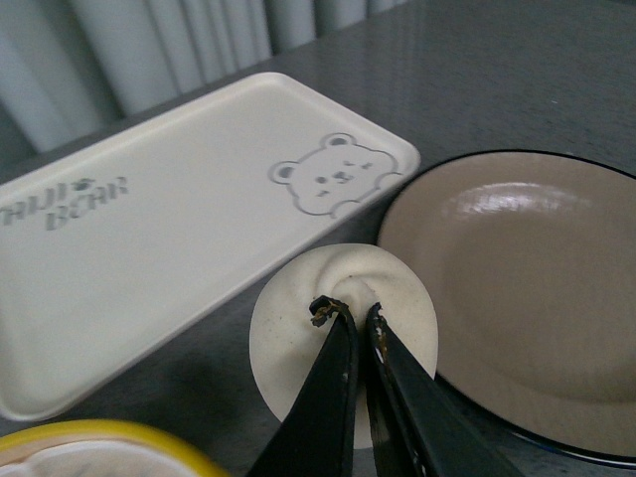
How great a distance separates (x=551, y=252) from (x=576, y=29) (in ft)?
1.456

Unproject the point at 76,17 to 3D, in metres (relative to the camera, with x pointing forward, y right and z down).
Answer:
(0.404, -0.248, -0.233)

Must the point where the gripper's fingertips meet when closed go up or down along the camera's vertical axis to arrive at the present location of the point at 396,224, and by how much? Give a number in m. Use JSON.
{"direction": "up", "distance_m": 0.036}

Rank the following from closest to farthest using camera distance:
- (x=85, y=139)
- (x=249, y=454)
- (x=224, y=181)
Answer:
(x=249, y=454)
(x=224, y=181)
(x=85, y=139)

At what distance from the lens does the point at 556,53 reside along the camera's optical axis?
1.642 feet

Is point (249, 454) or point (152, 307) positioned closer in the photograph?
point (249, 454)

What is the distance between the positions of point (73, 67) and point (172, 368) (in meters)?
0.367

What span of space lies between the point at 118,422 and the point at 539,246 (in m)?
0.281

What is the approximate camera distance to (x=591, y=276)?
0.864ft

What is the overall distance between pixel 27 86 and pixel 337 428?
0.492m

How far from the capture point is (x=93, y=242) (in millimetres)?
337

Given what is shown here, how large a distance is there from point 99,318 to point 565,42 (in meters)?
0.628

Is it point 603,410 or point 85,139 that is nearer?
point 603,410

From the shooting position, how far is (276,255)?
31.0cm

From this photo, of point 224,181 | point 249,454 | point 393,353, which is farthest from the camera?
point 224,181

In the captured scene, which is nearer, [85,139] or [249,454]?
[249,454]

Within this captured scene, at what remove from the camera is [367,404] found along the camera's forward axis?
3.51 inches

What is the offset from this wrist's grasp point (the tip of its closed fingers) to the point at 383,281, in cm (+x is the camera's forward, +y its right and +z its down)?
(0.6, 0.9, -1.1)

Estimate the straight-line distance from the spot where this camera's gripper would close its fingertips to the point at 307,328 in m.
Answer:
0.011

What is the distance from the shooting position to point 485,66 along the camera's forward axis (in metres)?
0.492

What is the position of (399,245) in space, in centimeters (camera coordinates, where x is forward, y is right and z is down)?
(27.1, 5.6, 0.1)

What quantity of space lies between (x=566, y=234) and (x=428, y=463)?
28.3 cm

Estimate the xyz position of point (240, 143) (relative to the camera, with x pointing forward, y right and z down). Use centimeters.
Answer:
(42.1, -8.1, -10.7)

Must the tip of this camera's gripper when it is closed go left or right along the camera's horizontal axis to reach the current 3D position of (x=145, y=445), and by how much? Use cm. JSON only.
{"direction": "left", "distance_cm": 8.5}

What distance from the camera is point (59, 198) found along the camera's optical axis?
0.381m

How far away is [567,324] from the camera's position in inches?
9.66

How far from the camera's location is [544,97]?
43.6 centimetres
